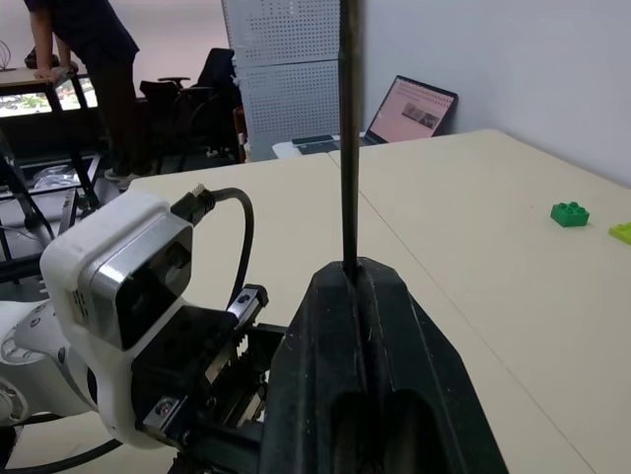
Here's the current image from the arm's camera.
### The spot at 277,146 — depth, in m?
approximately 1.234 m

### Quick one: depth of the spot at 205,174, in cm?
approximately 74.0 cm

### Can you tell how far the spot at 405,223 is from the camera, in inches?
approximately 21.3 in

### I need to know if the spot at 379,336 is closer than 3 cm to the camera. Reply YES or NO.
NO

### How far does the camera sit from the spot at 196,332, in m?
approximately 0.168 m

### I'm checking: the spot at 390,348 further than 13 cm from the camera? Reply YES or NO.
NO

